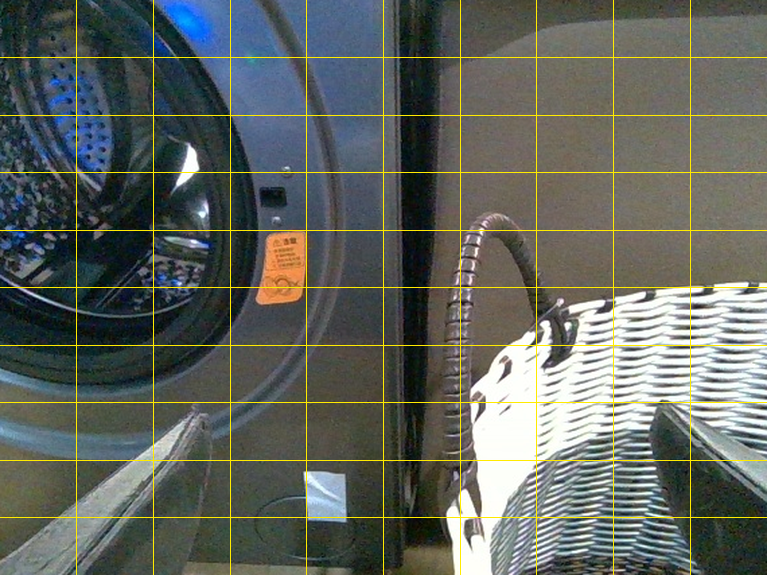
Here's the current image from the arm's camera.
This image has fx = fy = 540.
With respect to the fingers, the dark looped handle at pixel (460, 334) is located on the right.
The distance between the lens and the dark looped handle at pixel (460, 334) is 20.7 cm.
